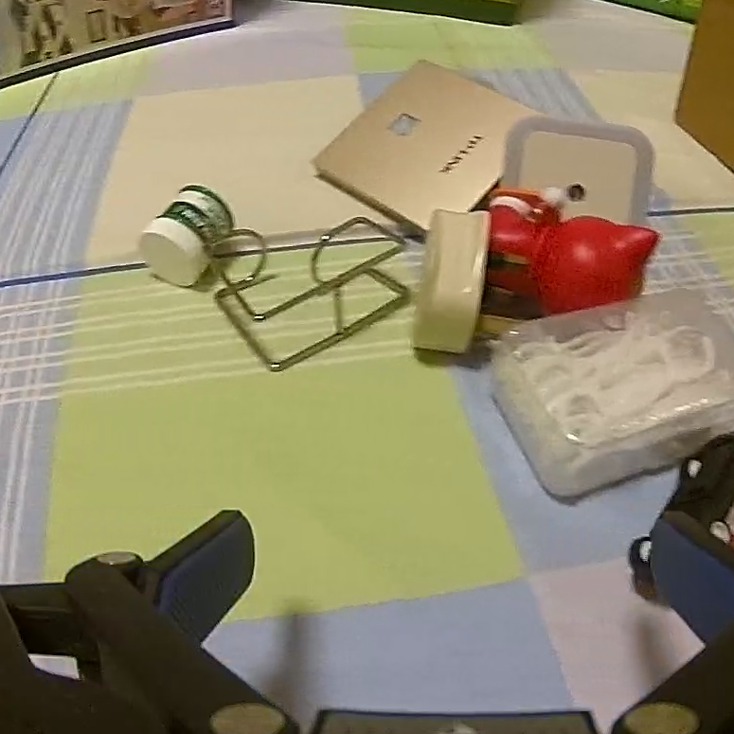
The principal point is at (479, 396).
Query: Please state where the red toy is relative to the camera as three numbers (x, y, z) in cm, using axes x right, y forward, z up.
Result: (4.0, 25.4, 3.1)
